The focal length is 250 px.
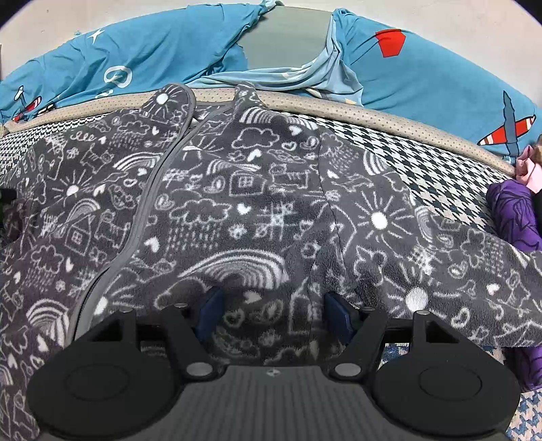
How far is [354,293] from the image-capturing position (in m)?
0.14

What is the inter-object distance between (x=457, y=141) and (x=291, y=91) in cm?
29.4

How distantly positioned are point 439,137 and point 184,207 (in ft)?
1.30

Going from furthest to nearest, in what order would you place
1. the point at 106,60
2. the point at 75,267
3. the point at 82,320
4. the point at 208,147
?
the point at 106,60 → the point at 208,147 → the point at 75,267 → the point at 82,320

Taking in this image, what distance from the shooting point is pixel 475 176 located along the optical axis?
0.926 feet

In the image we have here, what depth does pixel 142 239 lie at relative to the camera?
0.18 m

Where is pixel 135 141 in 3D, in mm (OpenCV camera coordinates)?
(-160, -109, 252)

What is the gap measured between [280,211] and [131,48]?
42.4 cm

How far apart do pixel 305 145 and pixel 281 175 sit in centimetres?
5.1

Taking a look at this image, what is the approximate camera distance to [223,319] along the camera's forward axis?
5.49 inches

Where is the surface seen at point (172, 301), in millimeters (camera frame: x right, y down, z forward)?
(-61, 41, 145)

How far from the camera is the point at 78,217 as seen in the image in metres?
0.18

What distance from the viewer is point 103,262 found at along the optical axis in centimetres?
16.7

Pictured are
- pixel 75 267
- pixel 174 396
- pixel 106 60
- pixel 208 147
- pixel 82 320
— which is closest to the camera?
pixel 174 396

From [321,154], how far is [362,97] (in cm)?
19.4

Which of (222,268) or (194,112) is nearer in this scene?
(222,268)

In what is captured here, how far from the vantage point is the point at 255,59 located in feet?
1.07

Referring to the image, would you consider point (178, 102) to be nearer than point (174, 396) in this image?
No

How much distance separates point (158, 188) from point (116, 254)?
0.07 meters

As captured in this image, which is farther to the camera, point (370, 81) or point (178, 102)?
point (370, 81)

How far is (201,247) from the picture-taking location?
6.87 inches

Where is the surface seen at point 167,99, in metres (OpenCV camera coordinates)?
(-0.131, -0.169, 0.265)

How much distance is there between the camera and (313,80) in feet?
1.05
